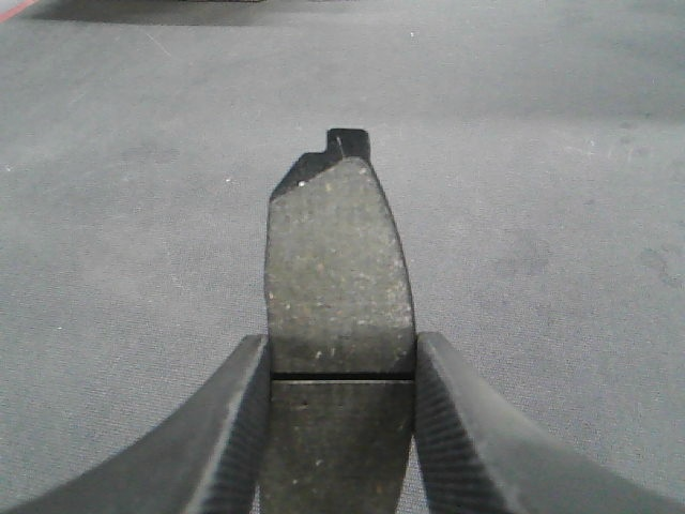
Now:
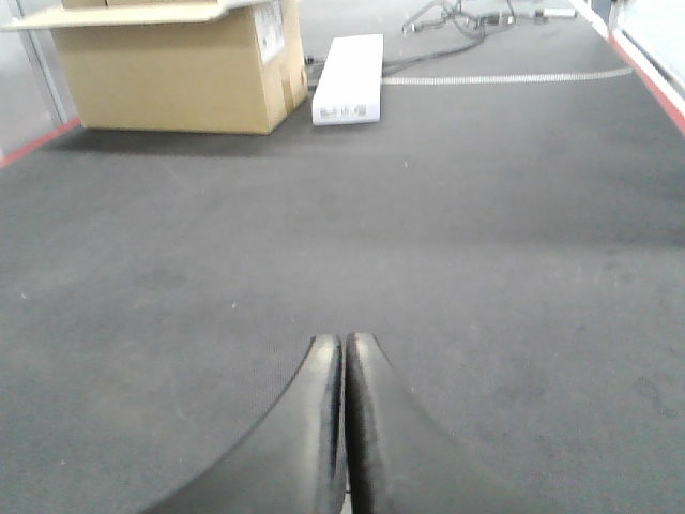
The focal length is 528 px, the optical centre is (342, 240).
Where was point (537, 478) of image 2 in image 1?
[535, 342]
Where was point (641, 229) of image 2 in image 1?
[661, 102]
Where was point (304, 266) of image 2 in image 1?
[301, 140]
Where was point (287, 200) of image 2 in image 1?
[282, 73]
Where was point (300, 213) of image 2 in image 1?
[296, 86]
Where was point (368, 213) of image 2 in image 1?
[370, 86]
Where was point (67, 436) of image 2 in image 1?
[63, 303]
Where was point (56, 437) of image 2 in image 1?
[51, 304]
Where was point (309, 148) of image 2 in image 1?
[306, 16]
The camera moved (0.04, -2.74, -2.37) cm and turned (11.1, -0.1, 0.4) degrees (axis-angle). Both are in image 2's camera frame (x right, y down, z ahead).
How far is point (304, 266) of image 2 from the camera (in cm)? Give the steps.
In image 1: (301, 140)
Lens distortion: small
With the camera's turn undone = (301, 140) rotated by (-11.1, 0.1, -0.4) degrees = (302, 244)
Shift in y = 244 - 266 = -22 px
Pixels from centre = 244 - 240 = 4 px
Depth = (focal length * move down - pixels from centre * move ahead) / shift = (528 * (-2.74) - 4 * (-2.37)) / (-22) = (-1446.72 - (-9.48)) / (-22) = -1437.24 / (-22) = 65.3 cm
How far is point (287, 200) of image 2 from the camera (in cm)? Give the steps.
In image 1: (282, 73)
Lens distortion: small
With the camera's turn undone = (282, 73) rotated by (-11.1, 0.1, -0.4) degrees = (285, 181)
Shift in y = 181 - 200 = -19 px
Pixels from centre = 181 - 240 = -59 px
Depth = (focal length * move down - pixels from centre * move ahead) / shift = (528 * (-2.74) - (-59) * (-2.37)) / (-19) = (-1446.72 - 139.83) / (-19) = -1586.55 / (-19) = 83.5 cm
